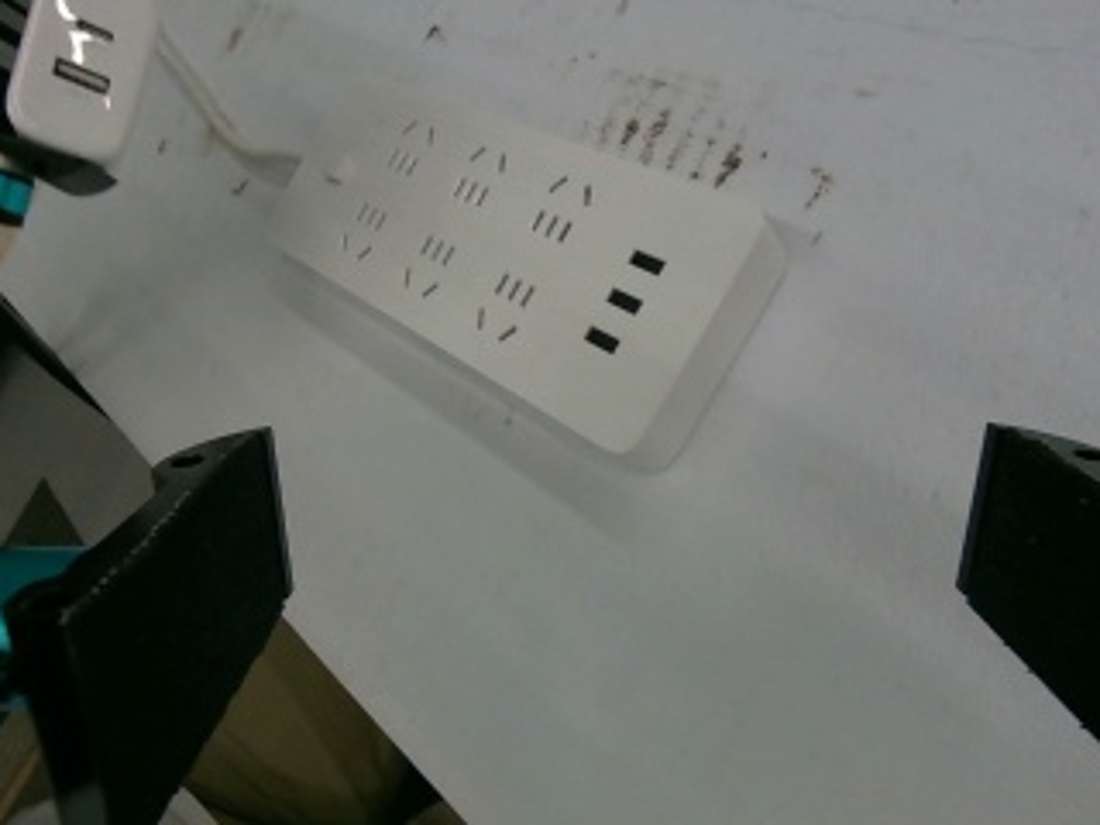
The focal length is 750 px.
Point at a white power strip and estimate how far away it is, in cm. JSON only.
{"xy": [586, 273], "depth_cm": 24.4}
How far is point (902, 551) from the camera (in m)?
0.20
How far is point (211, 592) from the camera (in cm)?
8.1
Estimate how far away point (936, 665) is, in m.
0.19
